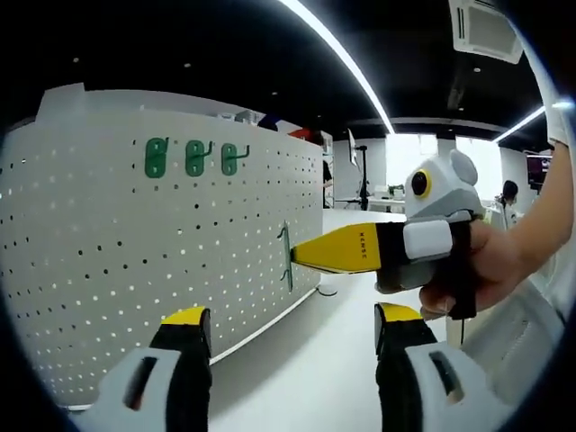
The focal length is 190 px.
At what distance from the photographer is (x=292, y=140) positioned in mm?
350

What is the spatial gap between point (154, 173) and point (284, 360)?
13.09 inches

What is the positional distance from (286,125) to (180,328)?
15.161 feet

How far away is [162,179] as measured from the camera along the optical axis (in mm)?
172

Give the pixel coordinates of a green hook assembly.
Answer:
[286, 256]

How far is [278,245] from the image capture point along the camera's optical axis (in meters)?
0.35

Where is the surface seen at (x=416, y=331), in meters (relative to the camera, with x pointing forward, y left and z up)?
(0.067, -0.063, -0.056)

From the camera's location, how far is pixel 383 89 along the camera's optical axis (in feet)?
8.86

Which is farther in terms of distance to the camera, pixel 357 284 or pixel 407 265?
pixel 357 284

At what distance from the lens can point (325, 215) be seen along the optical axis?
164.4 cm

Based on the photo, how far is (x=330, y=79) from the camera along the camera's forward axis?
263.2 cm

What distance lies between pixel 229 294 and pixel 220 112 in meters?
3.29

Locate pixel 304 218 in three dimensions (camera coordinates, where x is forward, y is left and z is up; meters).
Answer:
(0.408, -0.030, 0.003)

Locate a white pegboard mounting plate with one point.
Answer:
(108,261)

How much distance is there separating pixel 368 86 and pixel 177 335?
3.28 metres

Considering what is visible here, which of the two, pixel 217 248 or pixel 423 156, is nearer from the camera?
pixel 217 248

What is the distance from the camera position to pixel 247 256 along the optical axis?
28.7 centimetres

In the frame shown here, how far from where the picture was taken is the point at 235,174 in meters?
0.25

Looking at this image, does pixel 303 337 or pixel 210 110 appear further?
pixel 210 110
